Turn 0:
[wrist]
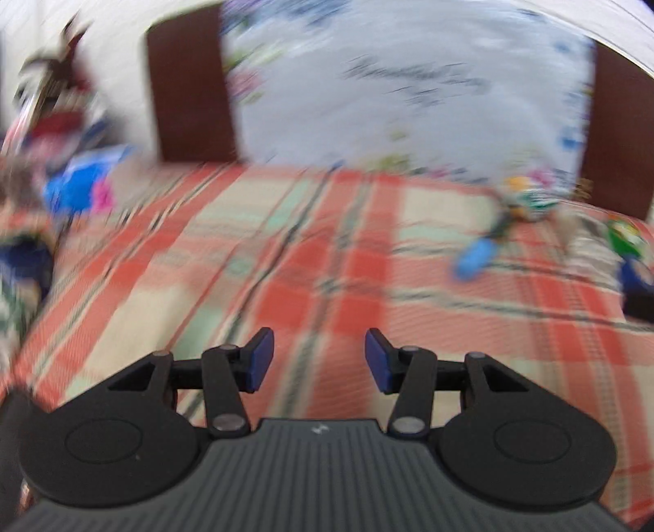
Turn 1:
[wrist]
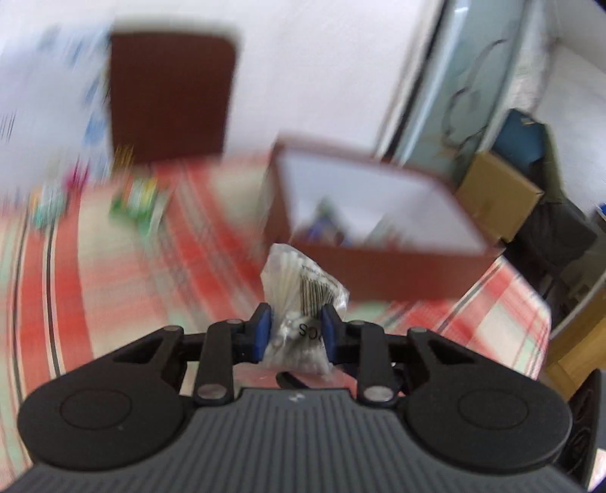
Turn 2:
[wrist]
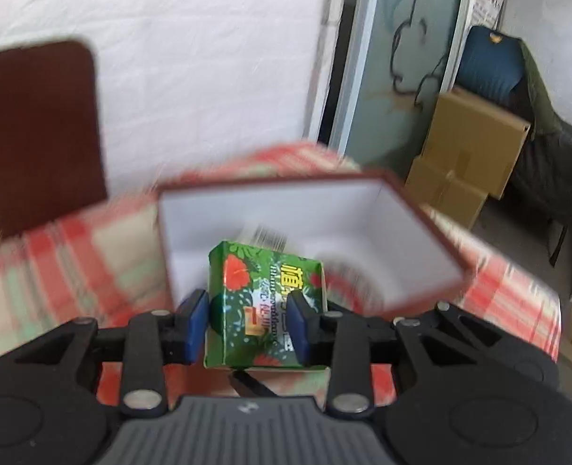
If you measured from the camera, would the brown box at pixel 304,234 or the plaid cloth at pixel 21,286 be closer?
The plaid cloth is nearer the lens.
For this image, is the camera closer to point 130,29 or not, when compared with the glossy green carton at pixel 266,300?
no
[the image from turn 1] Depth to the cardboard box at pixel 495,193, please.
Estimated at 0.985 metres.
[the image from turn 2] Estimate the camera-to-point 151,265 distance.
I'd estimate 0.350 metres.
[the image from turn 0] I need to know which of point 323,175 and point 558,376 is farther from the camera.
Point 323,175, by depth.
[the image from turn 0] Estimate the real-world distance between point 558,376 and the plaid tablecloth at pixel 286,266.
My estimate is 0.188 metres.
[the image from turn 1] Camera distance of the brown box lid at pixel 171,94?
Maybe 0.341 metres.
